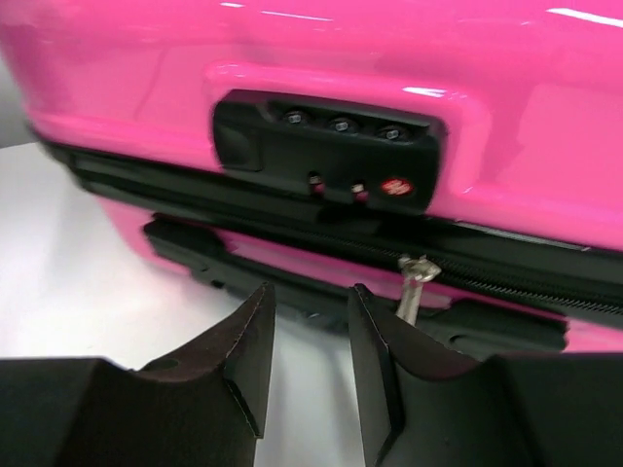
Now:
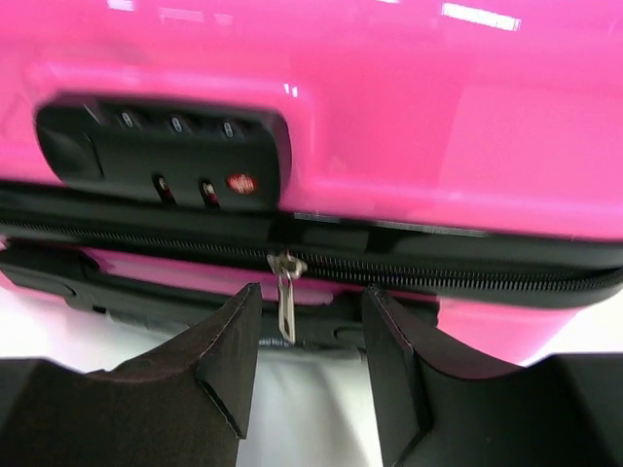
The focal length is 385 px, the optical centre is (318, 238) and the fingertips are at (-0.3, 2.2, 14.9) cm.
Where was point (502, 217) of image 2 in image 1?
out of view
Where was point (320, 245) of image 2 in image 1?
[455, 252]
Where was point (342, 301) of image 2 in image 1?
[462, 308]
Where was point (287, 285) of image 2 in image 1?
[414, 286]
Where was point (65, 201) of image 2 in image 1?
[218, 187]
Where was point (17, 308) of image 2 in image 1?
[145, 275]
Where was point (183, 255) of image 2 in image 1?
[315, 246]
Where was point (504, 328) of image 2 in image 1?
out of view
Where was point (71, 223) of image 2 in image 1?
[217, 206]
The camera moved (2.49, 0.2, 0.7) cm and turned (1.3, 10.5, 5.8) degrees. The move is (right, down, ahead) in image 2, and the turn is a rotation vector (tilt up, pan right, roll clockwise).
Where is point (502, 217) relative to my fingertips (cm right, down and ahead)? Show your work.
In image 1: out of view, so can't triangulate
Estimated depth ≈ 13.4 cm
Right of the camera = (x - centre x) × depth / focal length = (502 - 318) × 13.4 / 385 = 6.4 cm
Down from the camera = (y - centre y) × depth / focal length = (217 - 238) × 13.4 / 385 = -0.7 cm
Offset = (right, down, depth) - fingertips = (6.4, -0.7, 13.4) - (-0.3, 2.2, 14.9) = (6.7, -2.9, -1.5) cm
Between the fingers? no
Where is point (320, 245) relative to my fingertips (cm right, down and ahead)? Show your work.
In image 1: (455, 252)
Lens distortion: small
Without the rotation = (455, 252) rotated by (-1.3, -10.5, -5.8) degrees = (381, 250)
Disparity in x = 381 - 320 = 61 px
Pixels from centre = 381 - 318 = 63 px
Depth = (focal length × move right - pixels from centre × move ahead) / disparity = (385 × 2.49 - 63 × 0.7) / 61 = (958.65 - 44.1) / 61 = 914.55 / 61 = 15.0 cm
Right of the camera = (x - centre x) × depth / focal length = (320 - 318) × 15.0 / 385 = 0.1 cm
Down from the camera = (y - centre y) × depth / focal length = (245 - 238) × 15.0 / 385 = 0.3 cm
Offset = (right, down, depth) - fingertips = (0.1, 0.3, 15.0) - (-0.3, 2.2, 14.9) = (0.4, -1.9, 0.1) cm
Between the fingers? maybe
